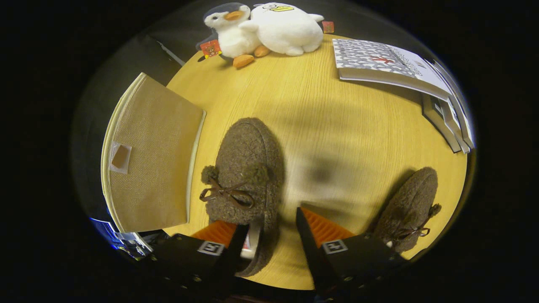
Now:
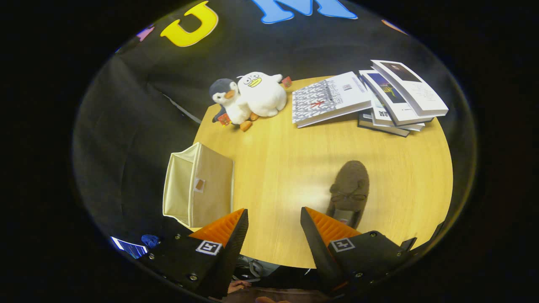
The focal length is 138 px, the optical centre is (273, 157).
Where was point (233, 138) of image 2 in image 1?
[216, 77]
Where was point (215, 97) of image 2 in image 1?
[210, 17]
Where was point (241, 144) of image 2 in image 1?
[226, 88]
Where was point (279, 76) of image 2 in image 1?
[320, 17]
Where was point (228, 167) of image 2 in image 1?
[192, 122]
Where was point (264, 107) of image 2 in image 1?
[285, 38]
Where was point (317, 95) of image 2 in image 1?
[378, 52]
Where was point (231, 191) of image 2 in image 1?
[189, 170]
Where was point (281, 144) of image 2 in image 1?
[304, 98]
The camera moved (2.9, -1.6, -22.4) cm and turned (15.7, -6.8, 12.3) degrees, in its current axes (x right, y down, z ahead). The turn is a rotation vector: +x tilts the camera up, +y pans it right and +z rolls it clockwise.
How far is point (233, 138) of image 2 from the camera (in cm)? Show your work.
In image 1: (216, 77)
Lens distortion: too large to triangulate
Depth by eye ~ 55.1 cm
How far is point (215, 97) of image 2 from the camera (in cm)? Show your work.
In image 1: (210, 17)
Lens distortion: too large to triangulate
Depth by eye ~ 38.9 cm
